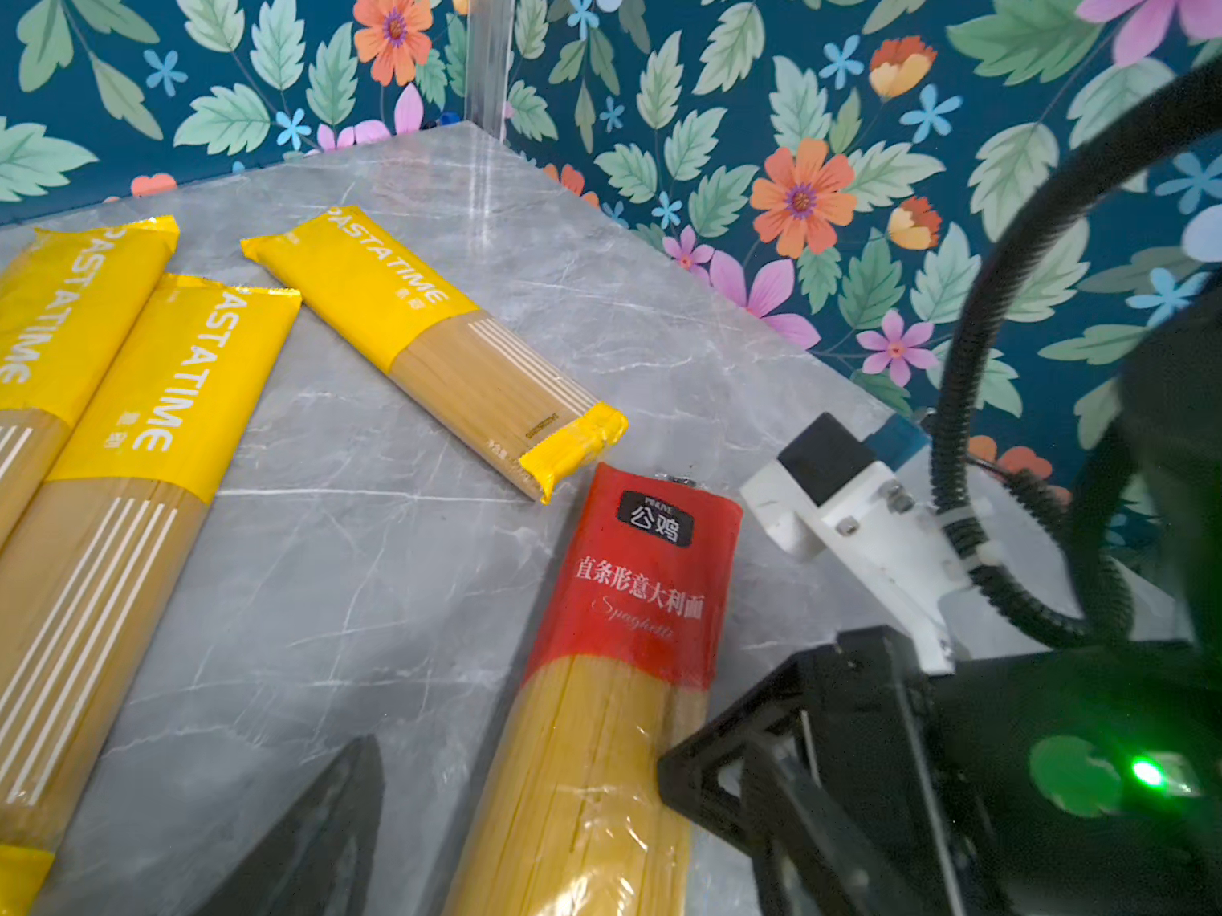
In reality, the inner red pack at x=637, y=606 is 8.2 centimetres wide.
The distance between the lens and the inner red pack at x=637, y=606 is 24.6 centimetres.
The yellow pack at x=471, y=372 and the inner red pack at x=637, y=606 sit about 16.1 centimetres from each other.
